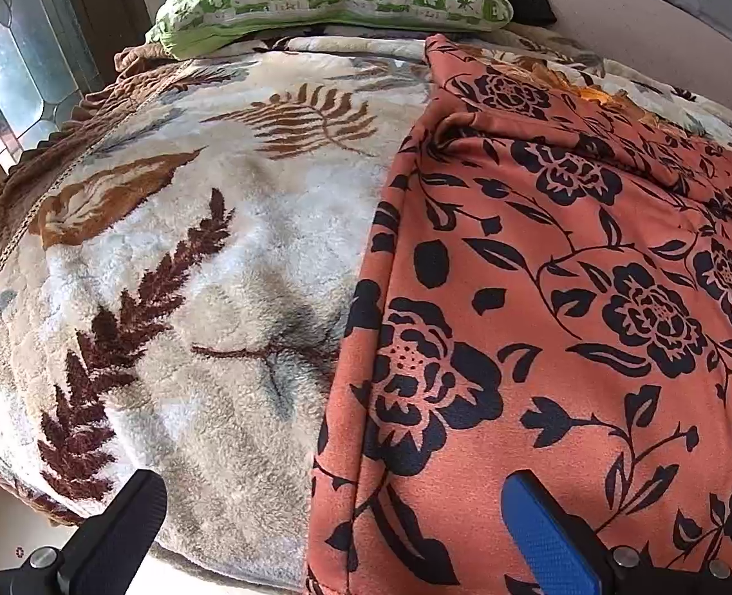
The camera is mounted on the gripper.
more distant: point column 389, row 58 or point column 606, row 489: point column 389, row 58
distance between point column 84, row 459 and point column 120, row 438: 3.1 cm
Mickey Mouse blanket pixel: Mickey Mouse blanket not visible
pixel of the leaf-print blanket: column 179, row 276
